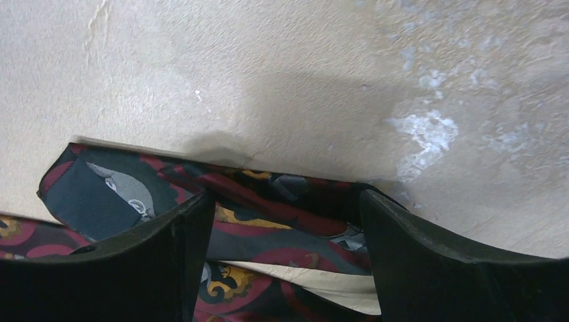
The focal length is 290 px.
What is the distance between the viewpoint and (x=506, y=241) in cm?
15.9

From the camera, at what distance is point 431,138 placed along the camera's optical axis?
0.132 m

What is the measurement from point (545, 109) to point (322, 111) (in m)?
0.092

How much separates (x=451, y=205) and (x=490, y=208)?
0.019 m

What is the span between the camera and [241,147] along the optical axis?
0.146 m

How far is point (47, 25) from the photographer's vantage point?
0.124 meters

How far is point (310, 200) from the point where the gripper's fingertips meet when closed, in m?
0.014

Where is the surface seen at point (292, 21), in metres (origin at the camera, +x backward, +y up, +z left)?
(-0.113, 0.056, -0.001)

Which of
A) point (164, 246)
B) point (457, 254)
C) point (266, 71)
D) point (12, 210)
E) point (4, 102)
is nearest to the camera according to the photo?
point (457, 254)

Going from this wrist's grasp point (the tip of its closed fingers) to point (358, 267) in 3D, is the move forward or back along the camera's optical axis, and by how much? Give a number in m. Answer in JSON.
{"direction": "forward", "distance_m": 0.026}

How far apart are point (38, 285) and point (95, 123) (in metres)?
0.122

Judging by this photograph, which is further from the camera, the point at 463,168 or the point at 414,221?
the point at 463,168

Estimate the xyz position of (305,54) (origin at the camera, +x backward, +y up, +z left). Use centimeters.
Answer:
(-11.9, 4.6, -0.6)

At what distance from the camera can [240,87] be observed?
0.129 m

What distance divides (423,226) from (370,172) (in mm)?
54

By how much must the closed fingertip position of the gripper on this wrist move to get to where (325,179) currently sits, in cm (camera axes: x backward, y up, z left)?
(-0.1, 0.8, -2.0)

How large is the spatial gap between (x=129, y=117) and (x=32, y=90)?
0.049 m

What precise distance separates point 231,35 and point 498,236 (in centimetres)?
17.1

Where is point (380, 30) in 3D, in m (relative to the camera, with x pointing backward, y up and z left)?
(-0.111, 0.052, -0.035)

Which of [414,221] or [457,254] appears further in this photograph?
[414,221]

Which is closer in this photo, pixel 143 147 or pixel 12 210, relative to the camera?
pixel 143 147

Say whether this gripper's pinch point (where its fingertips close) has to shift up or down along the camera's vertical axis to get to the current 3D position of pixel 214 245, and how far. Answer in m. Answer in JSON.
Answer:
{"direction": "down", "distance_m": 0.034}

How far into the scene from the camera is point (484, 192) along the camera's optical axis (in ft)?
0.473

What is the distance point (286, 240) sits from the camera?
0.170 meters

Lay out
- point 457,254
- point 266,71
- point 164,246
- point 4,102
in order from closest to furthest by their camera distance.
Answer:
point 457,254, point 164,246, point 266,71, point 4,102

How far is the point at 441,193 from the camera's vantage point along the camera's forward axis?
14.7 centimetres

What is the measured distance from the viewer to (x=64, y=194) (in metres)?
0.168
